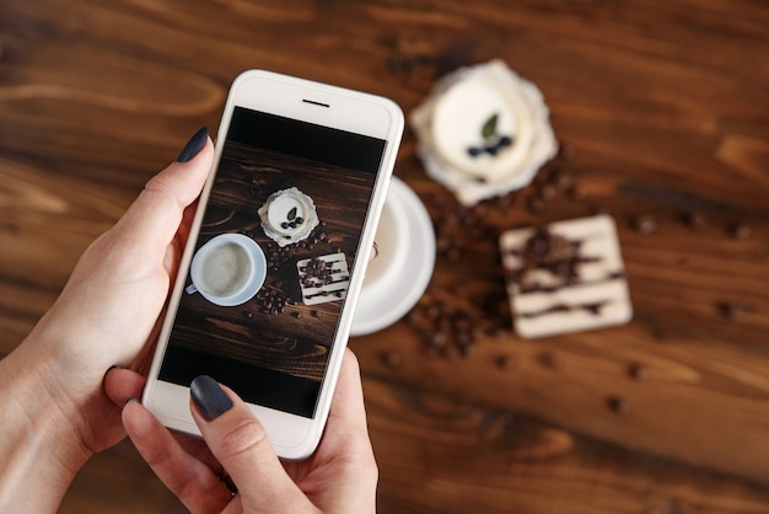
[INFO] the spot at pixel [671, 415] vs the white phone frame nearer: the white phone frame
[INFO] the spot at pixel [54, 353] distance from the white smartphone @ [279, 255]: 3.5 inches
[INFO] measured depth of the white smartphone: 15.0 inches
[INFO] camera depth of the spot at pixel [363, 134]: 15.2 inches
